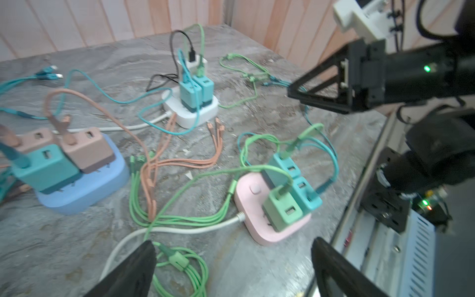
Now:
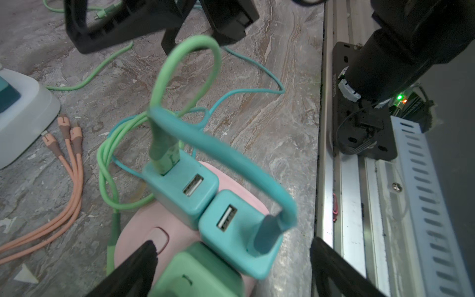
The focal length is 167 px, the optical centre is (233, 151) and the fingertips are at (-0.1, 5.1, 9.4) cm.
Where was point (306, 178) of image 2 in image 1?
[335, 211]
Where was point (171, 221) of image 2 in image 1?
[263, 184]
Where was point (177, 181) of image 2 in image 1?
[286, 164]
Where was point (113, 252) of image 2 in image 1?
[234, 184]
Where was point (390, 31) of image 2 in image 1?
[415, 153]
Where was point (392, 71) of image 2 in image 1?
[415, 177]
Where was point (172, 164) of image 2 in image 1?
[287, 157]
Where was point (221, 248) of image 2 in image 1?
[297, 193]
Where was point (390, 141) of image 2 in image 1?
[402, 220]
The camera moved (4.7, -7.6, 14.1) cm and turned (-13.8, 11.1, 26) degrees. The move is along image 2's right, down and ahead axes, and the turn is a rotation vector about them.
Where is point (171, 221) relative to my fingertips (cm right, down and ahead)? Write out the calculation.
Same point in image 1: (263, 184)
Lens distortion: small
Without the rotation = (263, 184) rotated by (13.8, -11.1, -26) degrees = (233, 136)
Parallax in y = 136 - 221 = -85 px
Pixels from centre = 136 - 151 = -15 px
Depth = (focal length * move down - pixels from centre * move ahead) / parallax = (167 * (-7.6) - (-15) * 14.1) / (-85) = (-1269.2 - (-211.5)) / (-85) = -1057.7 / (-85) = 12.4 cm
Right of the camera ≈ -4.7 cm
Down from the camera ≈ 4.9 cm
Offset = (right, down, depth) - fingertips = (-4.7, 4.9, 12.4) - (-0.1, 5.1, 9.4) = (-4.6, -0.2, 3.0) cm
Is that point where the fingertips would close? no
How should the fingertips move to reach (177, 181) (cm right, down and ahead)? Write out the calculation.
Same point in image 1: (286, 164)
Lens distortion: small
Without the rotation = (286, 164) rotated by (13.8, -11.1, -26) degrees = (245, 108)
Parallax in y = 108 - 181 = -73 px
Pixels from centre = 108 - 151 = -43 px
Depth = (focal length * move down - pixels from centre * move ahead) / parallax = (167 * (-7.6) - (-43) * 14.1) / (-73) = (-1269.2 - (-606.3)) / (-73) = -662.9 / (-73) = 9.1 cm
Right of the camera = (x - centre x) * depth / focal length = (177 - 233) * 9.1 / 167 = -3.1 cm
Down from the camera = (y - centre y) * depth / focal length = (181 - 151) * 9.1 / 167 = 1.6 cm
Offset = (right, down, depth) - fingertips = (-3.1, 1.6, 9.1) - (-0.1, 5.1, 9.4) = (-3.0, -3.5, -0.3) cm
Is that point where the fingertips would close? no
